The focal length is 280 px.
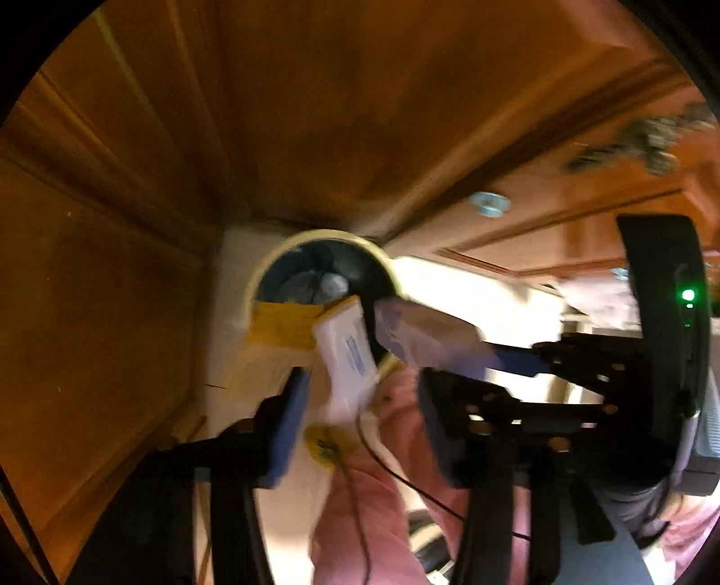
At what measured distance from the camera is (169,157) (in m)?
0.222

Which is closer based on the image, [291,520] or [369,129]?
[369,129]

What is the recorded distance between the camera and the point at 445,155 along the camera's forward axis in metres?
0.228

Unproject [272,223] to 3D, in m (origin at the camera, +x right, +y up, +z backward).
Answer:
(-0.181, 0.173, -0.552)

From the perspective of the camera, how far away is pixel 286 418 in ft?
0.289

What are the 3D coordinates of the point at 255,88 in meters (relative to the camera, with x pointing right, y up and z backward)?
(-0.082, 0.174, -0.162)

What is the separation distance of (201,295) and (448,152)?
0.469 metres

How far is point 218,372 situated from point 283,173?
0.441m

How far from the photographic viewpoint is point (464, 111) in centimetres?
16.0

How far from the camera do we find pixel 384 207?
39.2cm

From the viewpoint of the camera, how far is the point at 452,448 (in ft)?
0.247

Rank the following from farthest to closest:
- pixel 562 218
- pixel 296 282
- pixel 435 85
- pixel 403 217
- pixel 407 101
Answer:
pixel 296 282 > pixel 403 217 > pixel 562 218 > pixel 407 101 > pixel 435 85

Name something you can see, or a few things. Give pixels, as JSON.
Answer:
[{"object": "creased white carton", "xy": [347, 356]}]

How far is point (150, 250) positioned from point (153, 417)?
0.207 metres

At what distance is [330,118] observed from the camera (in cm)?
20.5

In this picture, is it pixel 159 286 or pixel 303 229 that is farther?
pixel 303 229

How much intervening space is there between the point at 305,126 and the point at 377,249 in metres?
0.240

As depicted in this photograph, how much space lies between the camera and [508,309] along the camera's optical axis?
2.361ft
